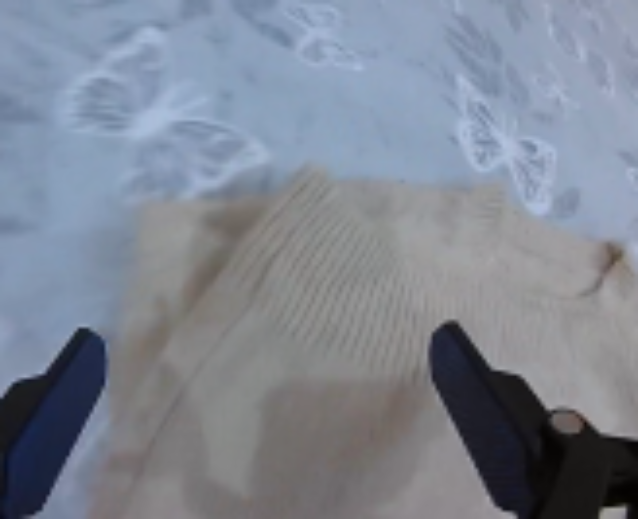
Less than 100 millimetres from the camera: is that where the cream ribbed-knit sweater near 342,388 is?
nope
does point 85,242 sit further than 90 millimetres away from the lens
yep
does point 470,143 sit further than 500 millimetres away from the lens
nope
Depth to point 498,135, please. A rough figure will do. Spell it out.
three hundred thirty-six millimetres
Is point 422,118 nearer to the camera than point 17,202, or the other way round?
point 17,202
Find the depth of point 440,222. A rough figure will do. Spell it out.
two hundred sixty-two millimetres
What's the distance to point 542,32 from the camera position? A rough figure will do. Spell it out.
four hundred fifty-one millimetres
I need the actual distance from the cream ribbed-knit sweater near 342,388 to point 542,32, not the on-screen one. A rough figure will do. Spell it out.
four hundred eighty millimetres
